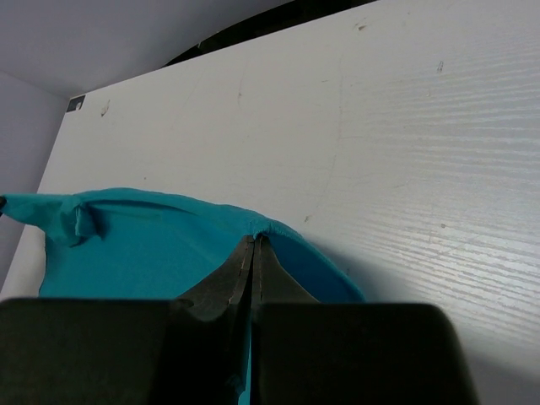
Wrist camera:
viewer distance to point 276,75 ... 0.311 metres
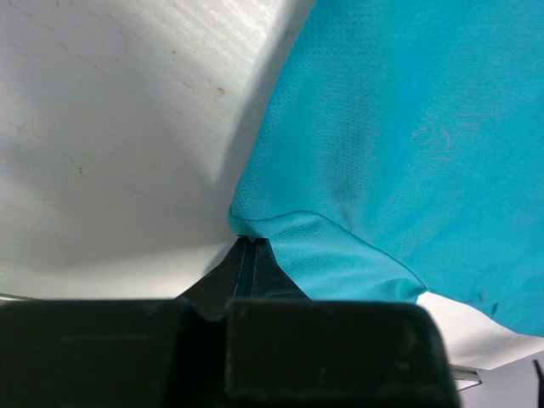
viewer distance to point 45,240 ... 0.132 metres
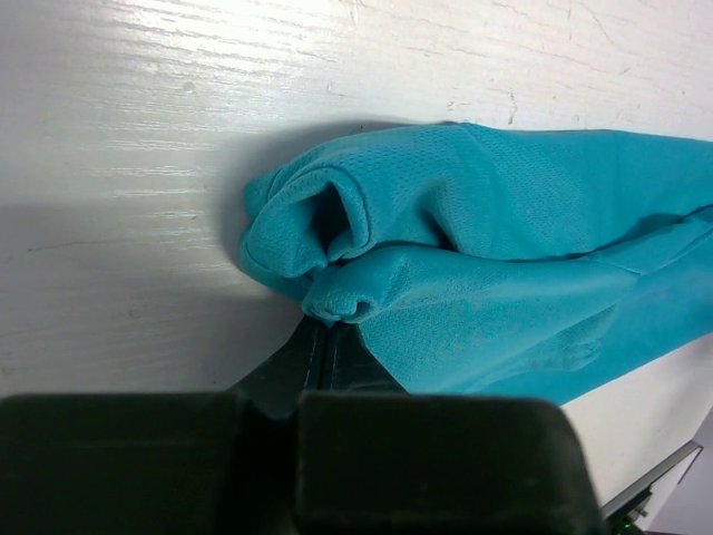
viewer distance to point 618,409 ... 0.404 metres
